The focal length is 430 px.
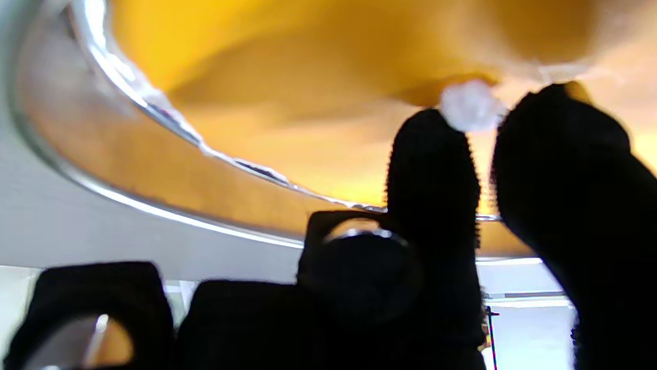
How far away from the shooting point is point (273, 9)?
67mm

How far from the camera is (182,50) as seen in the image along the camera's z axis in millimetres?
73

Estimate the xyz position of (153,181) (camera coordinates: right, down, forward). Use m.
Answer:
(-0.038, -0.001, 0.091)

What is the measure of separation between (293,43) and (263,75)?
11 millimetres

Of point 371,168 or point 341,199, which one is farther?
point 341,199

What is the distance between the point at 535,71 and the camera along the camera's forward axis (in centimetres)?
9.0

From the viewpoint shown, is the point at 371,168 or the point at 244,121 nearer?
the point at 244,121

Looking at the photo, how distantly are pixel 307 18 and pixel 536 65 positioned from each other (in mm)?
47

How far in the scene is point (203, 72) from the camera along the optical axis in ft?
0.263

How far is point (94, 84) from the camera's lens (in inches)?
2.88

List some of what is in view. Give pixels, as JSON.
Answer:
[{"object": "small white cotton ball", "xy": [470, 105]}]

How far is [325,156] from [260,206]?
26 millimetres

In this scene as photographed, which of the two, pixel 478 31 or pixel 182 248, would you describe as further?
pixel 182 248

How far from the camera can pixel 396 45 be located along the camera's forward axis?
0.079 meters

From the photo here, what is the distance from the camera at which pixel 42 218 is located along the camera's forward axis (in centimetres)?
18.6

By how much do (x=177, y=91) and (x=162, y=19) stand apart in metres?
0.021

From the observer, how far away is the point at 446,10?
0.072 meters

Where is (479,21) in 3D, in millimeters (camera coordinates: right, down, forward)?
(25, -27, 75)
